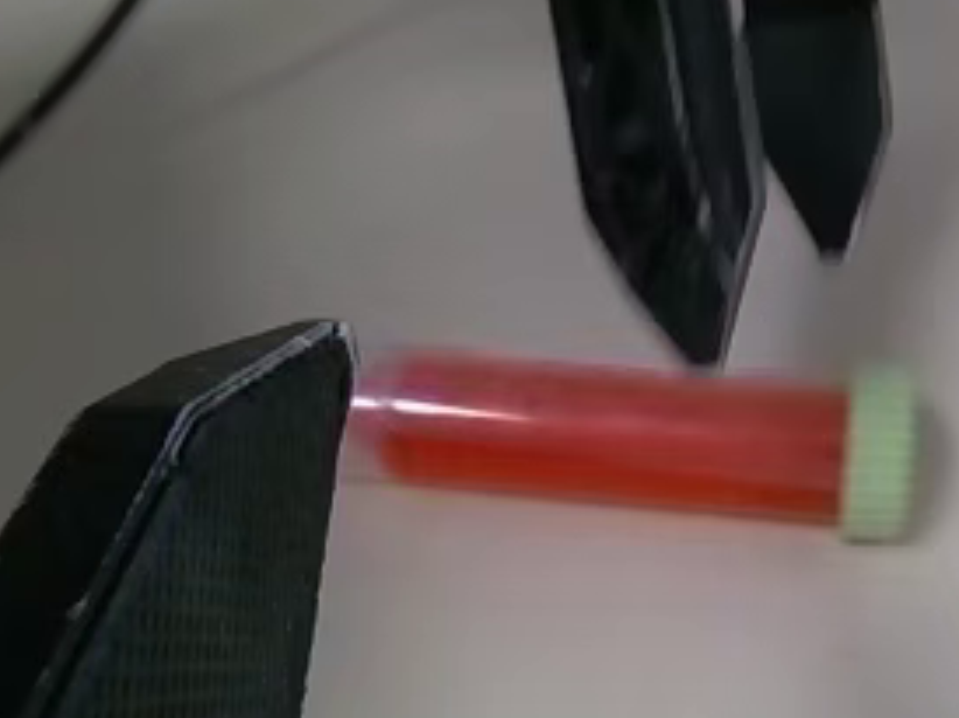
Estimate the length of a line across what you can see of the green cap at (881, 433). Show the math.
Actual span ~ 3.2 cm
Endpoints: (875, 542), (885, 370)
Span in pixels = sqrt((885 - 875)**2 + (542 - 370)**2) = 172 px
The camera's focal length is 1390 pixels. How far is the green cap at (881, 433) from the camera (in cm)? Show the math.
Depth = focal length * actual span / span in pixels = 1390 * 3.2 / 172 = 25.9 cm
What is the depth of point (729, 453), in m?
0.256
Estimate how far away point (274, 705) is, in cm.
8.1
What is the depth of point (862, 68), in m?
0.268
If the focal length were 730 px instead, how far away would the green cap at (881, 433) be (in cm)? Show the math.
Depth = focal length * actual span / span in pixels = 730 * 3.2 / 172 = 13.6 cm
